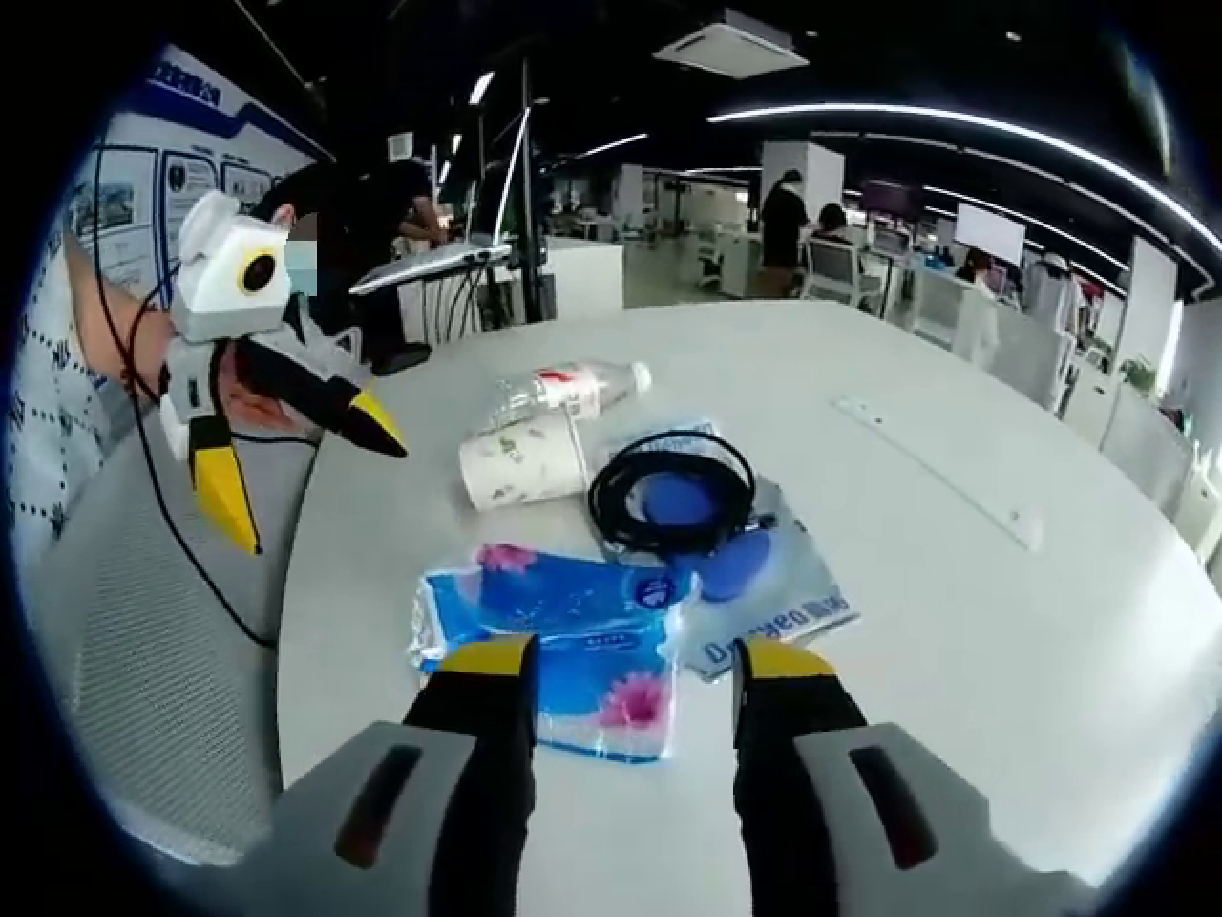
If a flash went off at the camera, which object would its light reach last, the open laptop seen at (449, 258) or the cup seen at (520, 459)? the open laptop
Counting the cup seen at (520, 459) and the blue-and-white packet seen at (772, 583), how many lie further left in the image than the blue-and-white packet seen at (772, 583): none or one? one
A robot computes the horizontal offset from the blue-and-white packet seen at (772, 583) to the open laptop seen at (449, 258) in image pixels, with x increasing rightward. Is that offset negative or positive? negative
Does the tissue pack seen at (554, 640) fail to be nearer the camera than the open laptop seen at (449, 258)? no
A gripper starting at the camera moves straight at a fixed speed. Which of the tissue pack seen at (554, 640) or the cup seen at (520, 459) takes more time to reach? the cup
